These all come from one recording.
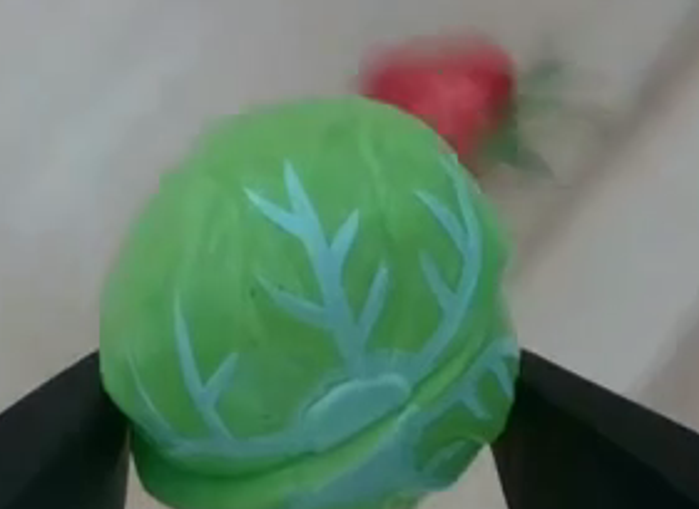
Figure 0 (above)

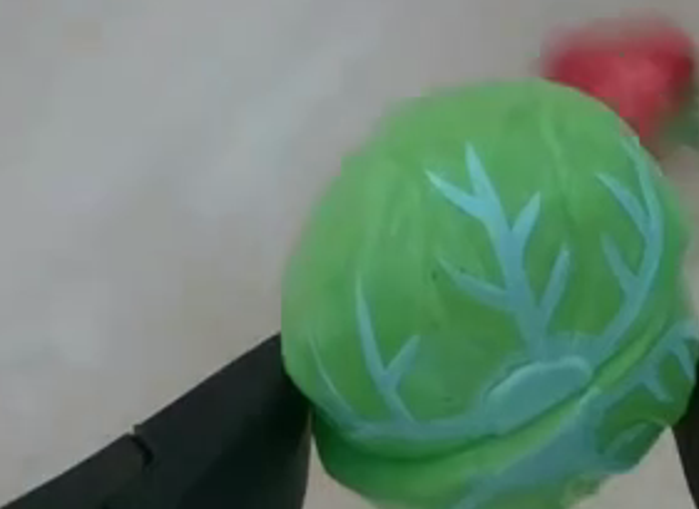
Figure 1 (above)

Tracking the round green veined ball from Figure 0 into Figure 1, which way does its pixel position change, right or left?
right

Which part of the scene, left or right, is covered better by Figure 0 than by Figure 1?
right

